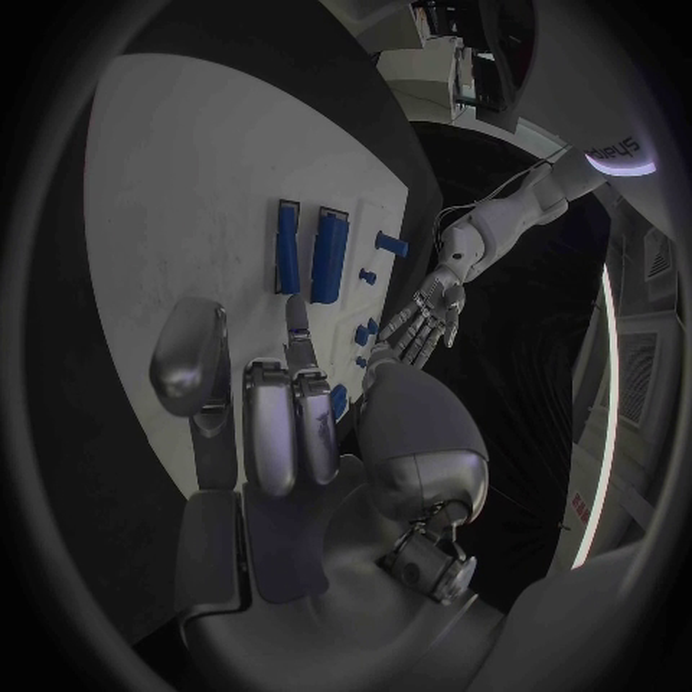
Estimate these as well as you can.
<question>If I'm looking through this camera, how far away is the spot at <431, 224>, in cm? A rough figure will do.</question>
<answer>~52 cm</answer>
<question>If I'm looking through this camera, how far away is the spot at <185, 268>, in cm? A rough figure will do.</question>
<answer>~10 cm</answer>
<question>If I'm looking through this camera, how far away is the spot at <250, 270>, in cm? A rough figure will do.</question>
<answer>~14 cm</answer>
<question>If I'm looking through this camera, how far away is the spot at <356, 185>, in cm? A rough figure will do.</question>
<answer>~20 cm</answer>
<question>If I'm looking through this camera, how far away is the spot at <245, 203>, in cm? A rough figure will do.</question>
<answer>~11 cm</answer>
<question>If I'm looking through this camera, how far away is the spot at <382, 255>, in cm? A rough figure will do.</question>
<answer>~31 cm</answer>
